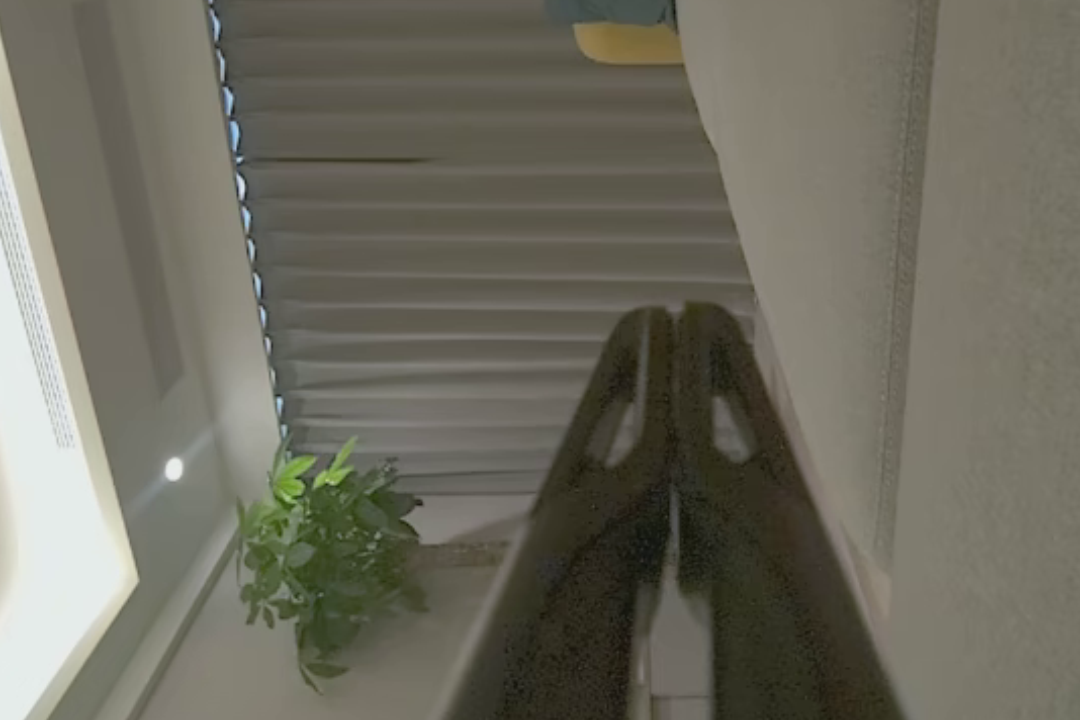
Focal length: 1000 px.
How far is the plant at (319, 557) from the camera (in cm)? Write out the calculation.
Actual size: about 72.2 cm
Edges: (248, 614), (400, 493)
Size in pixels = sqrt((400 - 248)^2 + (614 - 493)^2) = 194 px
Distance = focal length * actual size / size in pixels = 1000 * 72.2 / 194 = 372.2 cm
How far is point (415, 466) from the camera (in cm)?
445.6
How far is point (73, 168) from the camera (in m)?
3.40
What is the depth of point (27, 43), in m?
3.13
